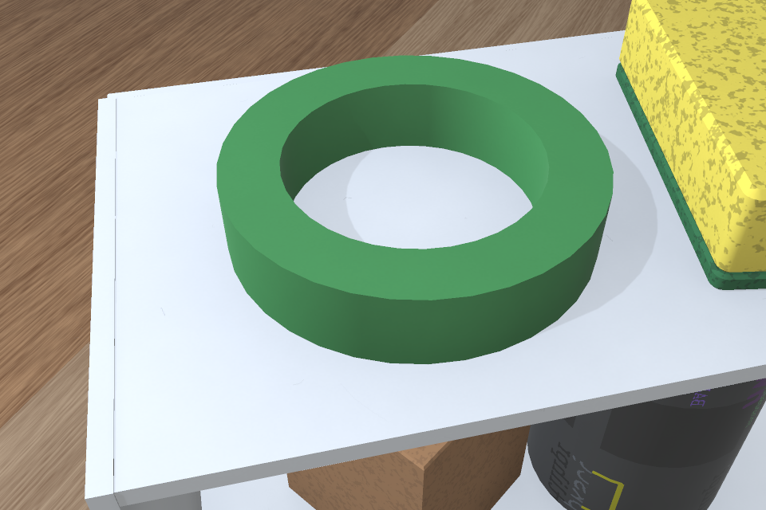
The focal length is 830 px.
- Which has more distance from the camera: the point at (110, 78) or the point at (306, 308)?
a: the point at (110, 78)
b: the point at (306, 308)
- a
- Which has more distance from the camera: the point at (165, 406) or the point at (124, 147)?
a: the point at (124, 147)
b: the point at (165, 406)
- a
- Which has more distance from the camera: the point at (5, 404) or the point at (49, 36)?
a: the point at (5, 404)
b: the point at (49, 36)
- b
- Depth estimate for the point at (206, 352), please.
a: 216 mm
b: 627 mm
c: 127 mm
d: 368 mm
- a
- Tell me the distance between the point at (306, 308) and the point at (5, 404).
a: 1096 mm
b: 539 mm
c: 2228 mm
d: 4530 mm
- a
- how far the point at (165, 406) from the point at (49, 36)
a: 895 mm
b: 196 mm
c: 419 mm
d: 1915 mm
- d
